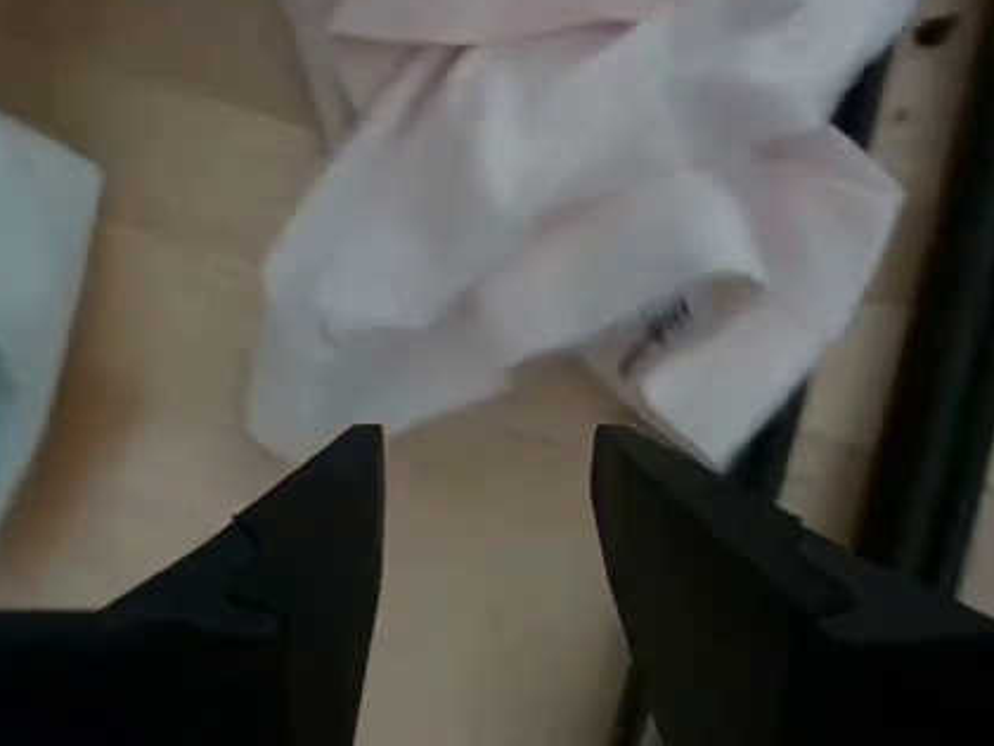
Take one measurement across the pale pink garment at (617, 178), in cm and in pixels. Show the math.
Actual span ≈ 14.3 cm
Endpoints: (325, 172), (897, 185)
Apparent span = √((897 - 325)² + (185 - 172)²) = 572 px
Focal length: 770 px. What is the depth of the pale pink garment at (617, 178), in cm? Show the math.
Depth = focal length × actual span / apparent span = 770 × 14.3 / 572 = 19.2 cm
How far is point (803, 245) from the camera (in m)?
0.19
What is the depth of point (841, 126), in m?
0.21
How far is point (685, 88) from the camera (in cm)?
16.6
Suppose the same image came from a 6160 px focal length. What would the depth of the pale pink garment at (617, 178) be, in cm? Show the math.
Depth = focal length × actual span / apparent span = 6160 × 14.3 / 572 = 154.0 cm
